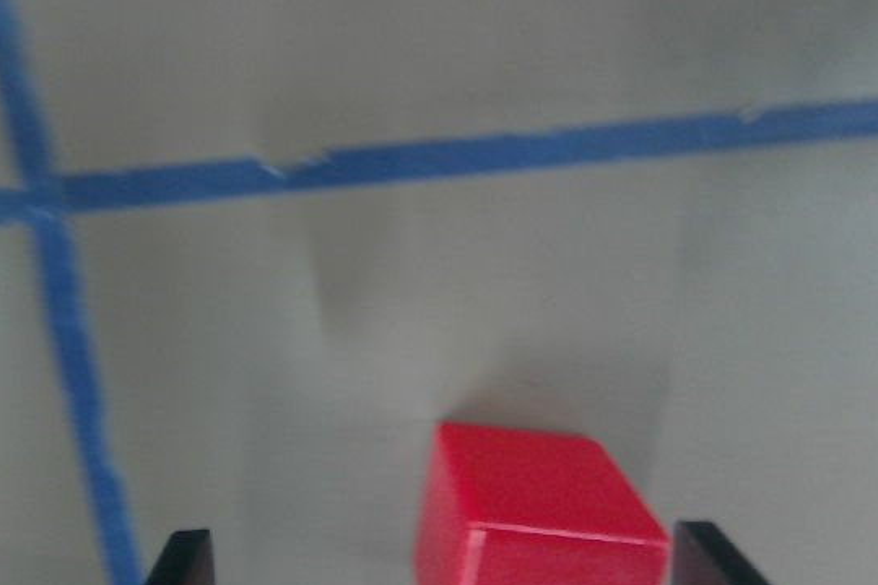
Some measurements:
Input: gripper has to go left to reach the red block?
Output: No
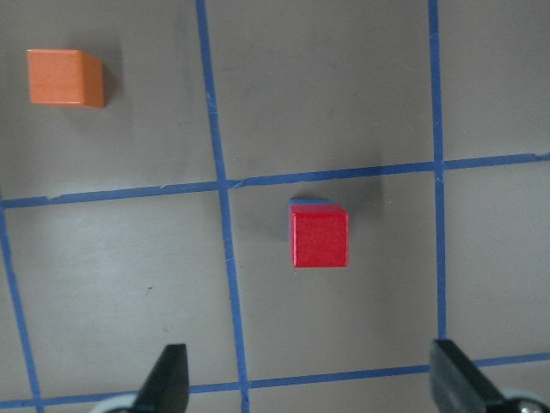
Input: gripper has to go left to reach the red block @ (320, 225)?
Output: No
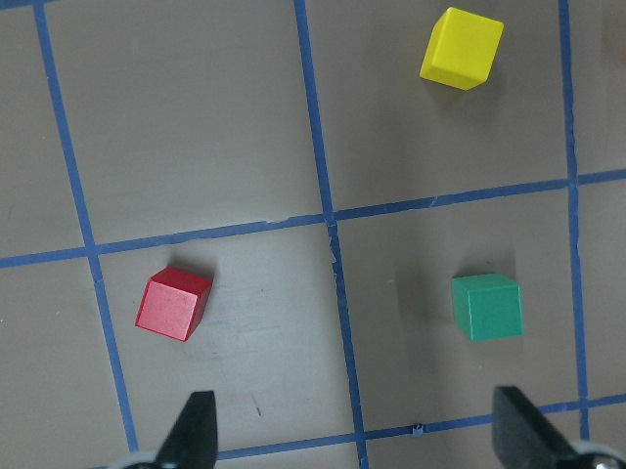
Input: gripper has to go left to reach the red block @ (172, 307)?
Output: Yes
